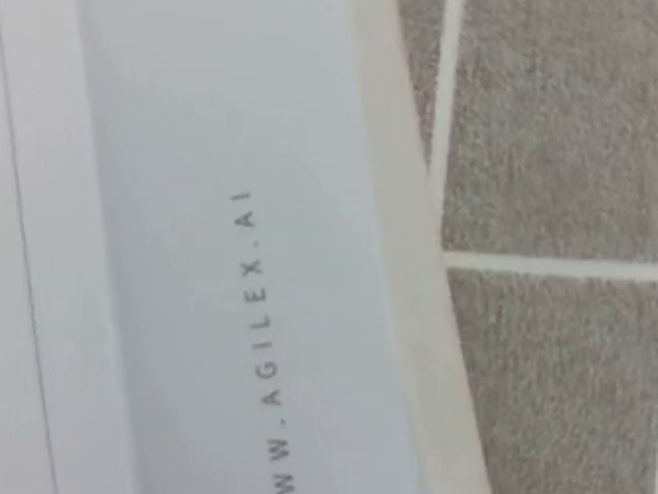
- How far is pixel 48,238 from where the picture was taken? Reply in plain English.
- 0.180 m.
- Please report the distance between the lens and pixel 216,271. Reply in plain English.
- Estimated at 0.185 m.
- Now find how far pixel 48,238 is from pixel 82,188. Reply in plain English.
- Estimated: 0.009 m.
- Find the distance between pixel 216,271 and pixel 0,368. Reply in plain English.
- Approximately 0.036 m.
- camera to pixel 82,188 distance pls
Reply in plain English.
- That's 0.181 m.
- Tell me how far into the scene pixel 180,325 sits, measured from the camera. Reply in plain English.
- The depth is 0.185 m.
